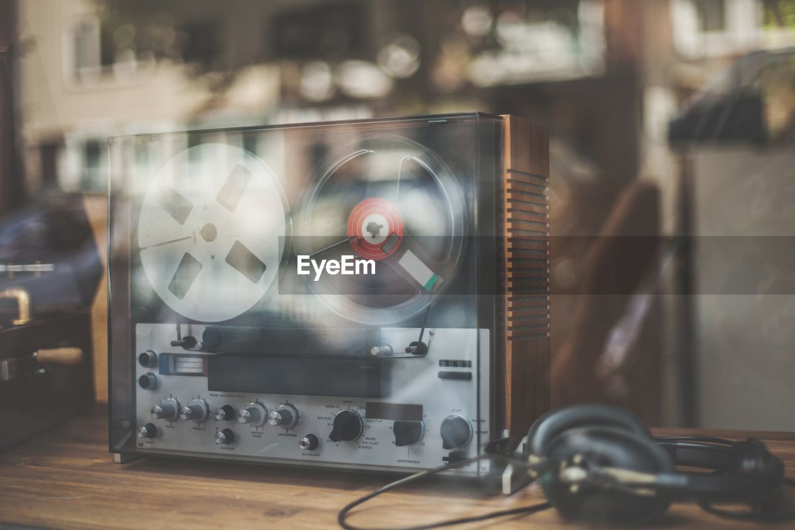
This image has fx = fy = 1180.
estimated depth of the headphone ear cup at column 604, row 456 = 95.0cm
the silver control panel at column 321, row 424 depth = 111.0cm
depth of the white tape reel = 116.7cm
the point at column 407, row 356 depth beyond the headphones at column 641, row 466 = 14.4cm
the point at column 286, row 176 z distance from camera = 115.0cm
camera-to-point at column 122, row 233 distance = 121.1cm
